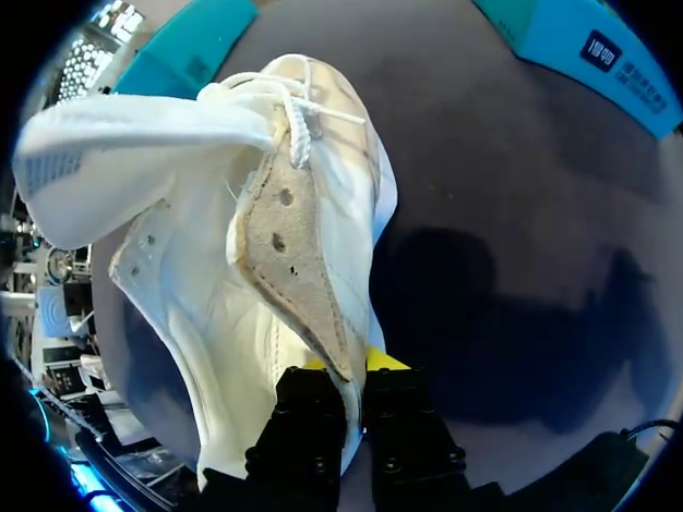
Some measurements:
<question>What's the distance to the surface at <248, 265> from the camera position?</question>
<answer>5.6 cm</answer>
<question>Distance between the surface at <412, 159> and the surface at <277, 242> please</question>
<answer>12.6 cm</answer>
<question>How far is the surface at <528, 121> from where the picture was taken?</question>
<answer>12.0 cm</answer>
